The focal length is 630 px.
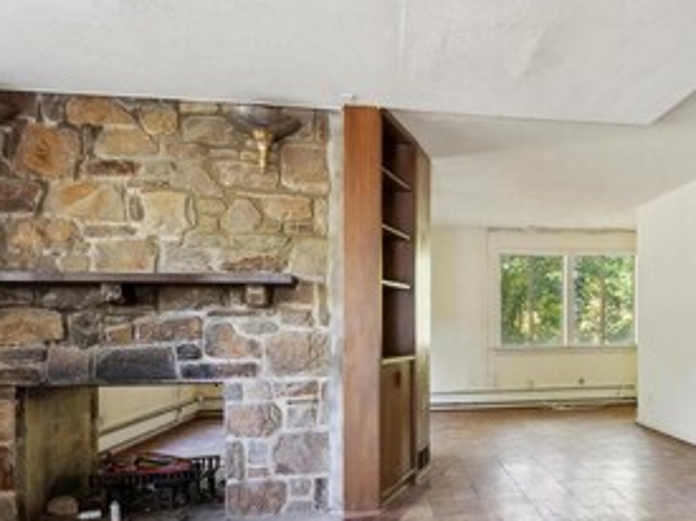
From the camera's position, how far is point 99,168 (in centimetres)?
416

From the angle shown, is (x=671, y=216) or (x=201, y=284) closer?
(x=201, y=284)

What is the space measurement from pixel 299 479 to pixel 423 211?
6.74 ft

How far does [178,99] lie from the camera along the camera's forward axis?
4.13 metres

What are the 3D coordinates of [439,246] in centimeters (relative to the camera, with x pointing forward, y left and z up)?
(840, -128, 16)

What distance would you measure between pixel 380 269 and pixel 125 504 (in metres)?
2.17

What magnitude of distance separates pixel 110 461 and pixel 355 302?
242cm

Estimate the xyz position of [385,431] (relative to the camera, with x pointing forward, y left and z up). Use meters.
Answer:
(3.95, -0.27, -1.08)

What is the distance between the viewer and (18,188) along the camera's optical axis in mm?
4174

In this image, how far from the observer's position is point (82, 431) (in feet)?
16.0

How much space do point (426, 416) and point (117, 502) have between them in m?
2.09

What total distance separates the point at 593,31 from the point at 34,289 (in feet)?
10.8

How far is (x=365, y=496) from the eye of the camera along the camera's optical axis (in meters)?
3.66

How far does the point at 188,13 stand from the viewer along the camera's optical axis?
296 centimetres

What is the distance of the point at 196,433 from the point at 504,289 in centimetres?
407

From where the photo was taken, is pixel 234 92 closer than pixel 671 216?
Yes

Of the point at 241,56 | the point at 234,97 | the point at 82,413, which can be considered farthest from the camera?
the point at 82,413

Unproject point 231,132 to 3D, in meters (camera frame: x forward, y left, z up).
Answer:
(4.10, 0.59, 0.71)

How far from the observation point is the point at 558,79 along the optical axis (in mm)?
3164

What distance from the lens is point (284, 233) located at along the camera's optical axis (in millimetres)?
4019

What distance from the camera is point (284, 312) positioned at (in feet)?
13.0

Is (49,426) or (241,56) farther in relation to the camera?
(49,426)

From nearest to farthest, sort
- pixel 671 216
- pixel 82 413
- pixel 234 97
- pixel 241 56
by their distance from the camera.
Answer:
pixel 241 56
pixel 234 97
pixel 82 413
pixel 671 216
